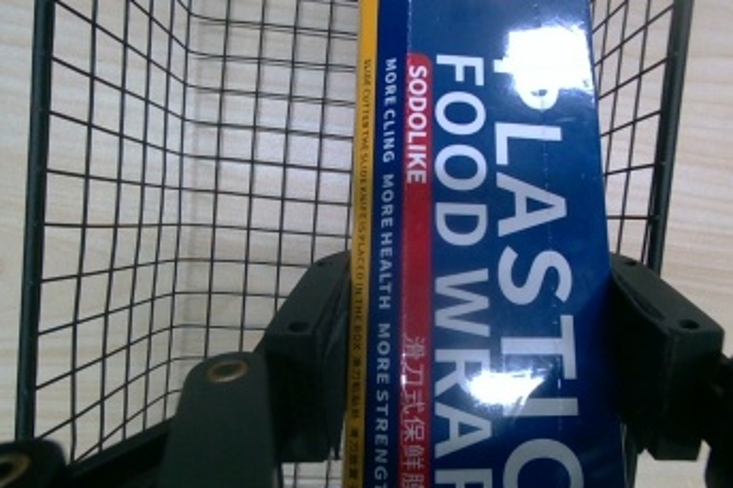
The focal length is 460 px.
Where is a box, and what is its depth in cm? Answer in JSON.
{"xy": [482, 420], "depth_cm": 7.9}
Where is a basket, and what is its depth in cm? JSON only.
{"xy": [194, 94], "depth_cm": 17.4}
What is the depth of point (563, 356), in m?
0.083
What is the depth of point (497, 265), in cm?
8.5
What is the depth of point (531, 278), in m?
0.085
